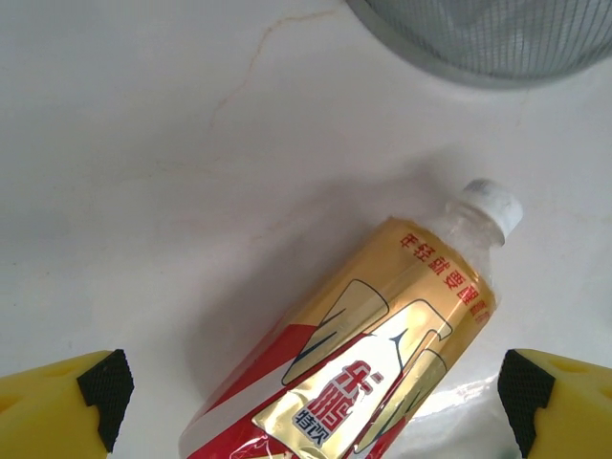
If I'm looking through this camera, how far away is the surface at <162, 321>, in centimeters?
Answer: It's roughly 19.9cm from the lens.
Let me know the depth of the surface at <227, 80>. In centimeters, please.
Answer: Looks like 20.6cm.
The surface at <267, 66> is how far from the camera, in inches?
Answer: It's roughly 8.2in from the lens.
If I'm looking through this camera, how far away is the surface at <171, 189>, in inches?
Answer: I'd say 7.9in.
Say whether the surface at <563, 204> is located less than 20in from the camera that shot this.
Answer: Yes.
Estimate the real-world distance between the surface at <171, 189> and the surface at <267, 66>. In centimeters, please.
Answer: Estimated: 8.6cm.
